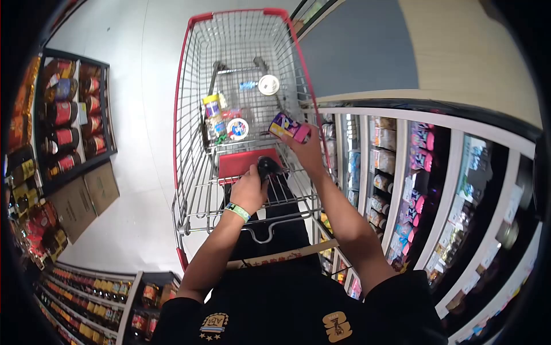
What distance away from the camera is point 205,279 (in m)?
0.312

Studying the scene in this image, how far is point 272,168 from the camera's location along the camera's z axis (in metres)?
0.485

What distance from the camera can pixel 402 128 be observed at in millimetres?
487

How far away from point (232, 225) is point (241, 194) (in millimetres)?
76

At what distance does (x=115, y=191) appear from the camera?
104.5 centimetres

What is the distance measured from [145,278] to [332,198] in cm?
219.1

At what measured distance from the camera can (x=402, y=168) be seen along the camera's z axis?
0.533m

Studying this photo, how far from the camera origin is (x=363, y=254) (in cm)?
31.9

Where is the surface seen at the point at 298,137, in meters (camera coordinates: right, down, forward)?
(0.049, -0.098, 0.447)

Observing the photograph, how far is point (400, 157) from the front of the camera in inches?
20.86

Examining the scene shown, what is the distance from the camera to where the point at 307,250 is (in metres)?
0.473

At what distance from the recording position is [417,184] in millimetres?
563

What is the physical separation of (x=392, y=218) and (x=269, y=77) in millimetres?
815

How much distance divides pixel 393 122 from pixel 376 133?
99 millimetres

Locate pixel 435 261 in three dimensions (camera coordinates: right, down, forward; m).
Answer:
(0.581, 0.317, 0.406)

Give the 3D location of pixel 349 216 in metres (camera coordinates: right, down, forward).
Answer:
(0.154, 0.089, 0.361)

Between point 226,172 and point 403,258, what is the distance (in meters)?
0.868

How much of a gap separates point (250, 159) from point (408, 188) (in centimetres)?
60.8
